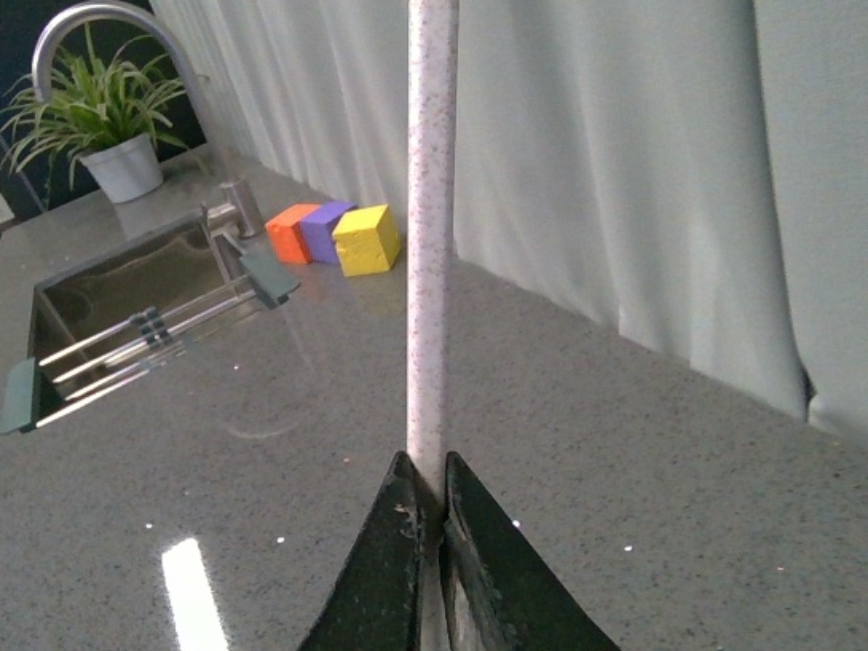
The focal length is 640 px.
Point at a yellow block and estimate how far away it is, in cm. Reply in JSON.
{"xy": [366, 236], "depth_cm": 73.1}
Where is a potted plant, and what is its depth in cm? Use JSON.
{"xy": [104, 120], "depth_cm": 131.7}
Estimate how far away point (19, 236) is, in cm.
150.1
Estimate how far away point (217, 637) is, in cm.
38.8
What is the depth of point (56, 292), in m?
1.128
